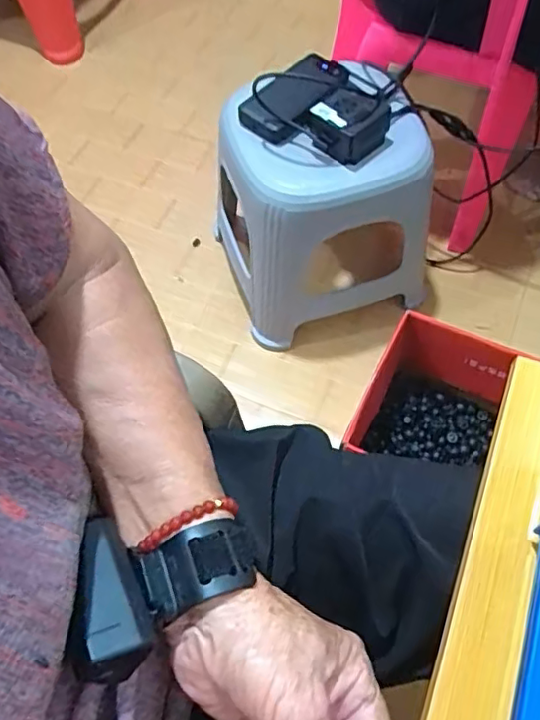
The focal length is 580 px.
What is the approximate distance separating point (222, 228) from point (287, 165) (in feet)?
0.828

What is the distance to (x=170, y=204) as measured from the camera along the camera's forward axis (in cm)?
114.1

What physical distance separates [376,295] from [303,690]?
0.695 metres

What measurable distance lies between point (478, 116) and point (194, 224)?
20.89 inches

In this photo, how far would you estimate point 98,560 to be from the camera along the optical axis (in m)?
0.271

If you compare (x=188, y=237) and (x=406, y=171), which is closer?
(x=406, y=171)

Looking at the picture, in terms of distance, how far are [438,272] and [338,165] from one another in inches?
14.62

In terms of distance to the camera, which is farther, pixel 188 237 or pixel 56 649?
pixel 188 237

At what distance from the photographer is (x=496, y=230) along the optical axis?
1.057 m

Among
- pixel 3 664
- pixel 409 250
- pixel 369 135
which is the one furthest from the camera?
pixel 409 250

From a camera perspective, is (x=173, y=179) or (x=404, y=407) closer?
(x=404, y=407)

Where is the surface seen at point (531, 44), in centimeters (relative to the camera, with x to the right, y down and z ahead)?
(35.5, -42.9, 78.3)

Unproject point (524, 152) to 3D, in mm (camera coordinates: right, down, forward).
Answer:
(382, -312, 864)

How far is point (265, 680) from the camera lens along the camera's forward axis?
256 mm

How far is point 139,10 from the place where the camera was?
1.534 meters

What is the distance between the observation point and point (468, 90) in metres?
0.849

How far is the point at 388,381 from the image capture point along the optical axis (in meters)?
0.853

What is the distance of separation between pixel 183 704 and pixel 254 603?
113 mm

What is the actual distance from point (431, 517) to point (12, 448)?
0.282 metres

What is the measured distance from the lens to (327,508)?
0.392m

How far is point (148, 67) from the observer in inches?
59.26

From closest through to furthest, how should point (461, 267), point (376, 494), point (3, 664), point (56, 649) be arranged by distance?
point (3, 664), point (56, 649), point (376, 494), point (461, 267)

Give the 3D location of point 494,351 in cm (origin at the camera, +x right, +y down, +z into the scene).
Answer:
(27.7, -1.0, 71.1)
